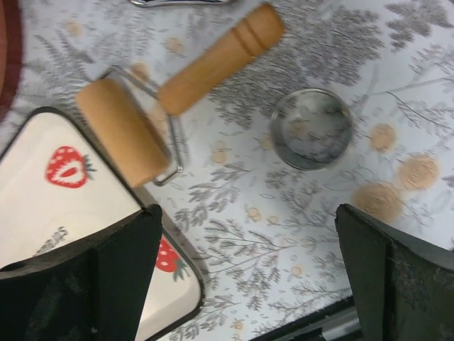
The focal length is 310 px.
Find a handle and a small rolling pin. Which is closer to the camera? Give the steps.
Handle: at (255, 35), depth: about 22.1 cm
Small rolling pin: at (142, 161), depth: about 26.8 cm
Depths: 22.1 < 26.8
Closer to the camera: handle
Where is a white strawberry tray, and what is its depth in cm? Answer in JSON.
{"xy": [52, 195], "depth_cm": 34.6}
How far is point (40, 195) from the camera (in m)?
0.35
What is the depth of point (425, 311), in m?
0.07
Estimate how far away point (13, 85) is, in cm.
31.8
